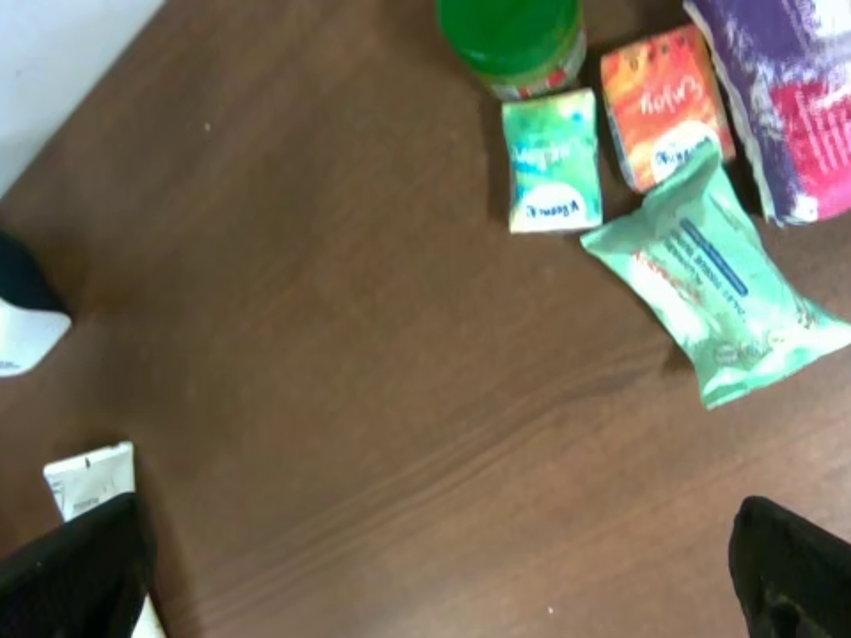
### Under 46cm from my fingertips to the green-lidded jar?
yes

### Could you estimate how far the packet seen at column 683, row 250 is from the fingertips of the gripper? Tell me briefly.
24.5cm in a straight line.

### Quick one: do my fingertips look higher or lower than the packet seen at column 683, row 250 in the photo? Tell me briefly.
The fingertips are lower in the photo.

